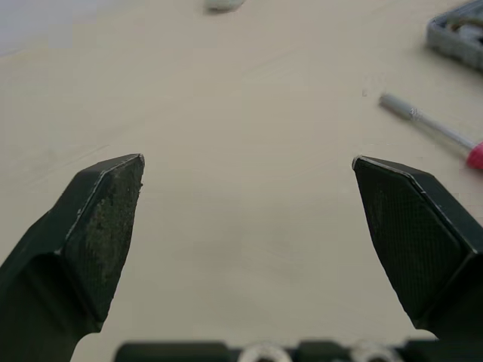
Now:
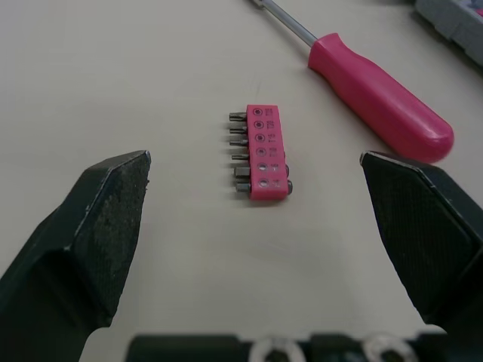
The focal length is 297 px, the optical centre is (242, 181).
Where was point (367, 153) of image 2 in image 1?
on the gripper
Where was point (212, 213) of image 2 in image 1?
hidden
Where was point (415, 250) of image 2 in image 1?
on the gripper
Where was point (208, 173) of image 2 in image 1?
hidden
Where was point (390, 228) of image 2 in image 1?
on the gripper
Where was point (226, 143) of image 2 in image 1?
hidden
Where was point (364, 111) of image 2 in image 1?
out of view
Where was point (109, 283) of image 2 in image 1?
on the gripper
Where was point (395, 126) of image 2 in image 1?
out of view
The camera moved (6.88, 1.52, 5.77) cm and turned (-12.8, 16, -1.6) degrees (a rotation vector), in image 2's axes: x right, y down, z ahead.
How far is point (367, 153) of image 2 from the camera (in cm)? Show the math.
In image 1: it moves with the camera, so can't triangulate
Estimated depth ≈ 9.4 cm
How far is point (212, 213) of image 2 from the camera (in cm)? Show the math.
In image 1: hidden, so can't triangulate
Estimated depth ≈ 12.6 cm
